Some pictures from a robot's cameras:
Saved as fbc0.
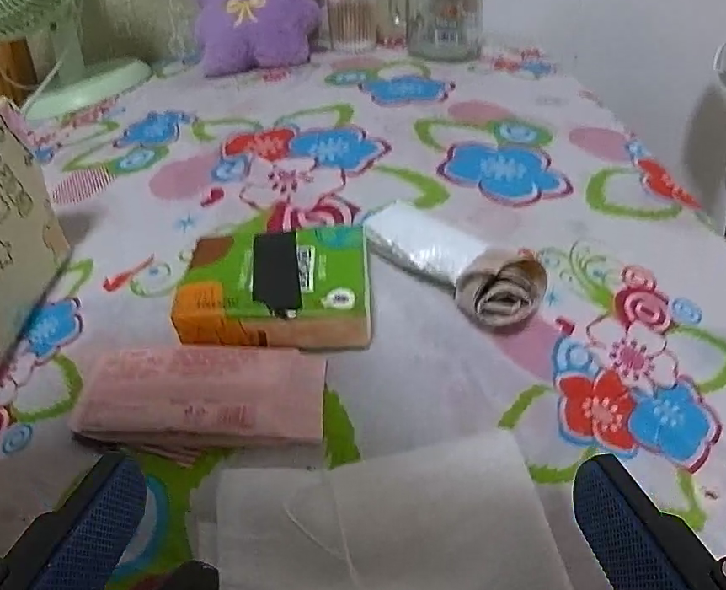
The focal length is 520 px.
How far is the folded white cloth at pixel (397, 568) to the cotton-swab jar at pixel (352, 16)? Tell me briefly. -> 57.0 cm or so.
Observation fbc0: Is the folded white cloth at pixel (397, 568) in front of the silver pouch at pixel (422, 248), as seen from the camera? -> yes
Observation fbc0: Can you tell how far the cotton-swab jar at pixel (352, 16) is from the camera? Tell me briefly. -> 53.1 cm.
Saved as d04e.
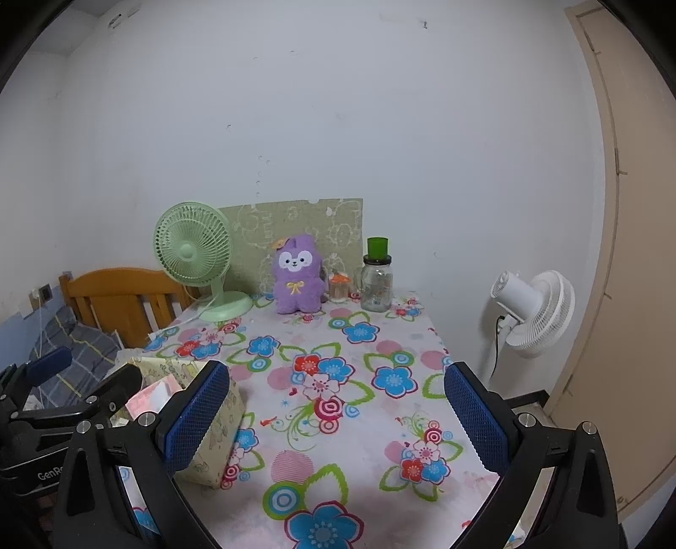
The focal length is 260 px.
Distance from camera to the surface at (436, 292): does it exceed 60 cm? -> yes
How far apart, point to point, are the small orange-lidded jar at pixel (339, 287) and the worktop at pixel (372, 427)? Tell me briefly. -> About 43.4 cm.
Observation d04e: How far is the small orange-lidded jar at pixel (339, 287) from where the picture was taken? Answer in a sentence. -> It's roughly 71.9 cm from the lens.
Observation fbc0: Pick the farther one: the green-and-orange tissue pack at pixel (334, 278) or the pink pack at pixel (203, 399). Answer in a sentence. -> The green-and-orange tissue pack is the more distant one.
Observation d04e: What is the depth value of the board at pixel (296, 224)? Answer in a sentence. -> The camera is 74.0 cm from the board at pixel (296, 224).
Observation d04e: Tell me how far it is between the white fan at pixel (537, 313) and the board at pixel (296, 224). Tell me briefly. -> Looks like 76.5 cm.
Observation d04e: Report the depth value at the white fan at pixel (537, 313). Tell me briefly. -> 59.3 cm or so.
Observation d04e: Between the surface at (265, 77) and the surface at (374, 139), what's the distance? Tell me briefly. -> Best guess: 38.9 cm.
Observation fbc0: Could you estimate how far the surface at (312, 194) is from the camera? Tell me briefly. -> Depth: 28.7 cm.
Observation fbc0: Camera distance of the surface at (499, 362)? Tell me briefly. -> Depth: 18.4 cm.
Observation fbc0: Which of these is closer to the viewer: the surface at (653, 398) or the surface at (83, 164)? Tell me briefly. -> Closer: the surface at (653, 398)
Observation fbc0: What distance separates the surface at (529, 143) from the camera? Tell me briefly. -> 33.6 cm or so.
